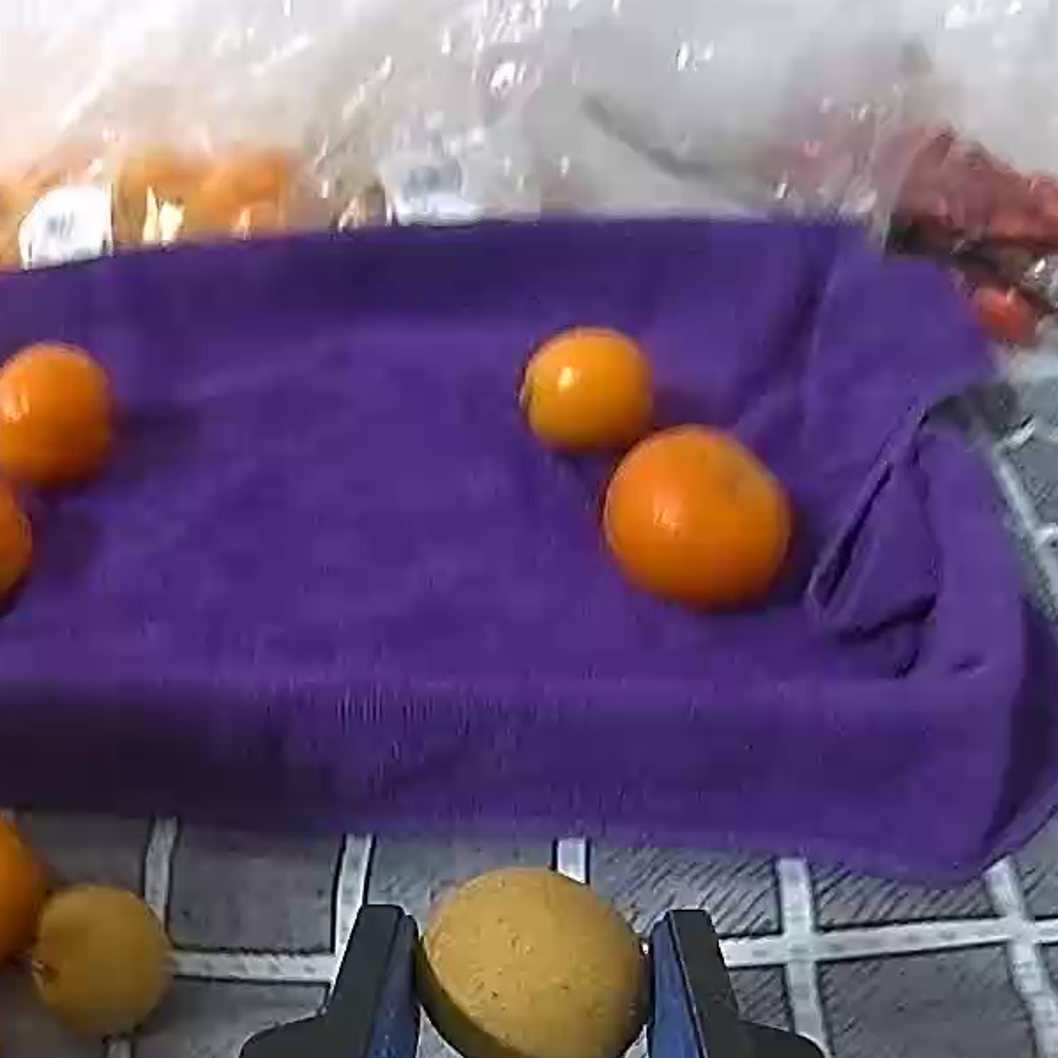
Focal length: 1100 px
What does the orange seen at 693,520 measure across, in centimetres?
4.2cm.

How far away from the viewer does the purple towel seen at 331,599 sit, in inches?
10.2in.

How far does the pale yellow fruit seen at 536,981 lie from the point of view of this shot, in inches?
4.3in.

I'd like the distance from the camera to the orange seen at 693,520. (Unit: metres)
0.232m.

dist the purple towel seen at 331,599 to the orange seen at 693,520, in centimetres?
8.9cm.

